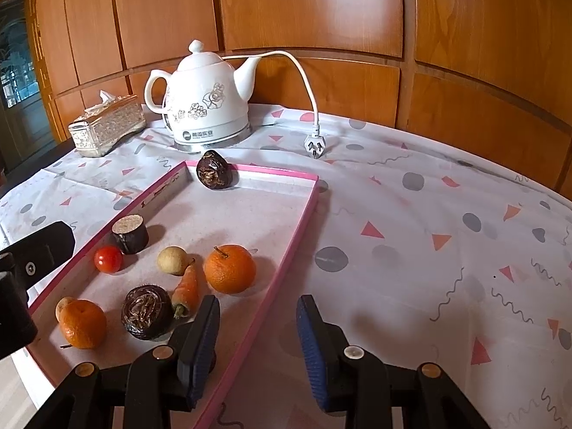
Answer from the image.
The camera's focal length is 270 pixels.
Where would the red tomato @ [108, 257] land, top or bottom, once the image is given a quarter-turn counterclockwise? bottom
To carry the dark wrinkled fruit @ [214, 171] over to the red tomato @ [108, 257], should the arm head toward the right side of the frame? no
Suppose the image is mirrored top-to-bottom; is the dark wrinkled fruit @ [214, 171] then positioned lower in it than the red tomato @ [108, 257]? yes
